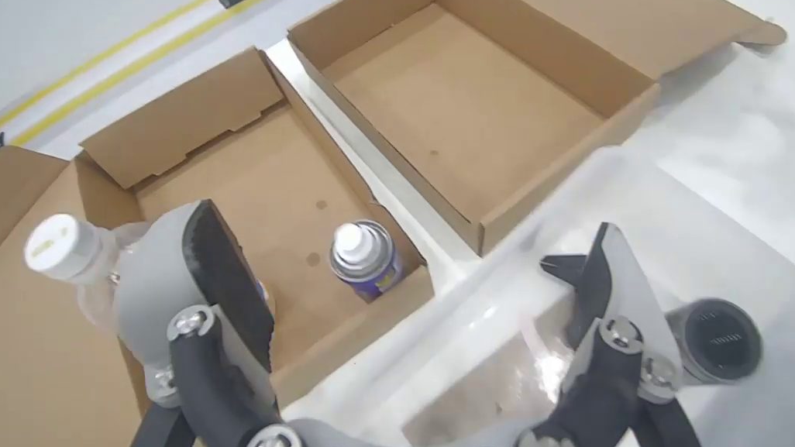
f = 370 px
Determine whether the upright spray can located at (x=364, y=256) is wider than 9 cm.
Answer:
no
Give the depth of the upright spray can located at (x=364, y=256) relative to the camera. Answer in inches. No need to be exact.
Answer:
Looks like 9 in.
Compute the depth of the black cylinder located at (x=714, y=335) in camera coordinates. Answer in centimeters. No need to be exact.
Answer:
Depth: 22 cm.
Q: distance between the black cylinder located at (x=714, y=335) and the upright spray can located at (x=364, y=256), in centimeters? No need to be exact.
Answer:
Best guess: 22 cm.
